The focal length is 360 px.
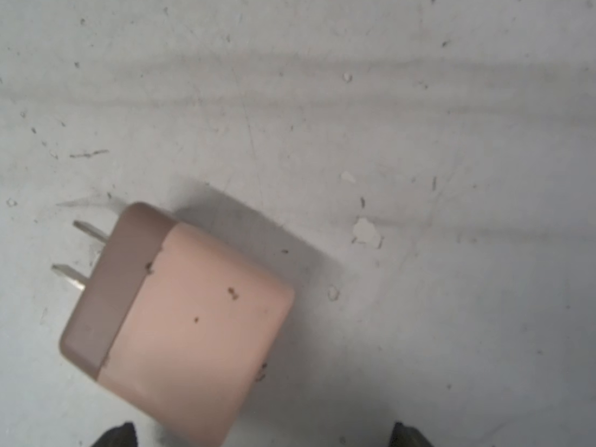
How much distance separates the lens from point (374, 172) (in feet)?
0.34

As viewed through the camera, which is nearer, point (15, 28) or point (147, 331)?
point (147, 331)

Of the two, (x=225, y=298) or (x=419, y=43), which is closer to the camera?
(x=225, y=298)

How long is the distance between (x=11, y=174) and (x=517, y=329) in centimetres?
15.6

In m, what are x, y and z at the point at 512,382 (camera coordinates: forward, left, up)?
(0.099, -0.055, -0.039)

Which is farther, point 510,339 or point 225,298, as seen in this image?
point 510,339

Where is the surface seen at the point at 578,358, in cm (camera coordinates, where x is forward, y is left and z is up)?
(9.9, -7.0, -3.2)

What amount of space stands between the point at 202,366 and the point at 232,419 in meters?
0.01

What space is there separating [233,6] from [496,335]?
0.12 meters

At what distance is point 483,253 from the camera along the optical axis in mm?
102

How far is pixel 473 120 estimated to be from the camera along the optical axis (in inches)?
4.16

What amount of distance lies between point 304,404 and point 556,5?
0.12 m

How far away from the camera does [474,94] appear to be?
0.11 meters

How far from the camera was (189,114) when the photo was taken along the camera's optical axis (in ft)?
0.36

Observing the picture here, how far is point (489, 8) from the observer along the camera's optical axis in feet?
0.36

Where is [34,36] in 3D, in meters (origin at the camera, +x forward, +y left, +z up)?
(0.115, 0.087, 0.057)

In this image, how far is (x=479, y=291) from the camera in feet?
0.33

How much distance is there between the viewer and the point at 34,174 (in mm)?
110

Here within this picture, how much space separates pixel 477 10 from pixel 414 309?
79 mm

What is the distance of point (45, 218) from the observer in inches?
4.25

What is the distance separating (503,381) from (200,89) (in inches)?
4.45
